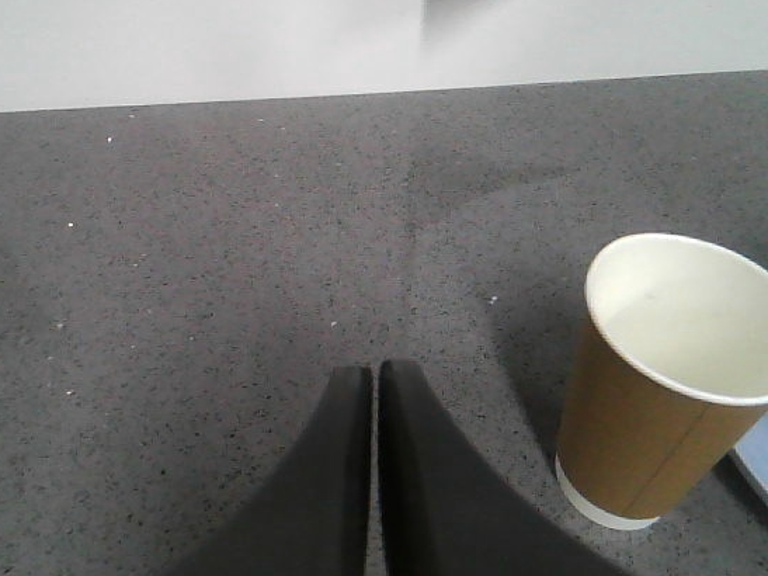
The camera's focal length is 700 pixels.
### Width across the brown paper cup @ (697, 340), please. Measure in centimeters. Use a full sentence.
A grasp on the brown paper cup @ (697, 340) requires a jaw opening of about 8.2 centimeters.

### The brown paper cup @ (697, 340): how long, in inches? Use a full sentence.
The object referred to as the brown paper cup @ (697, 340) is roughly 5.1 inches long.

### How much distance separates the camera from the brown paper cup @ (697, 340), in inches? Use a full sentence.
The camera is separated from the brown paper cup @ (697, 340) by 13.0 inches.

